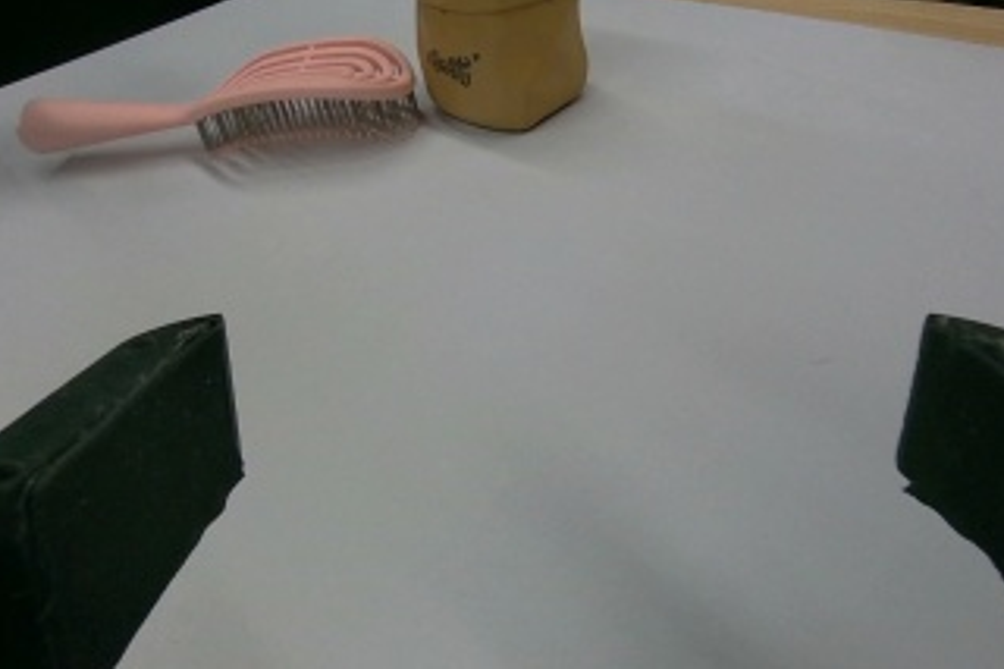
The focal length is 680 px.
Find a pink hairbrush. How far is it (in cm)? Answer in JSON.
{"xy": [252, 92], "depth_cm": 33.7}
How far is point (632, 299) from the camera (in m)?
0.227
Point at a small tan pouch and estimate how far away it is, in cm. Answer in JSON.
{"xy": [497, 20], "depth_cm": 29.0}
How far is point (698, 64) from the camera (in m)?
0.352
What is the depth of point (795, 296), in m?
0.215
